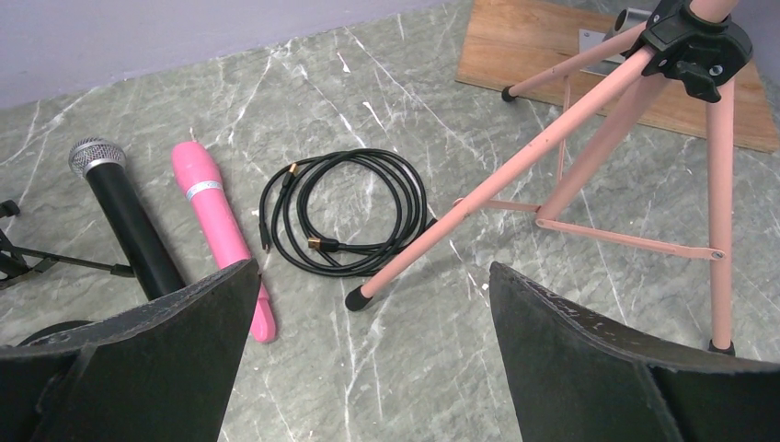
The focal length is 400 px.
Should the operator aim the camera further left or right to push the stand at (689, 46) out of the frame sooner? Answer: left
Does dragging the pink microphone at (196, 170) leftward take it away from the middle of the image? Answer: yes
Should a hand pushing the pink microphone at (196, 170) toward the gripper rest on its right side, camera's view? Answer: no
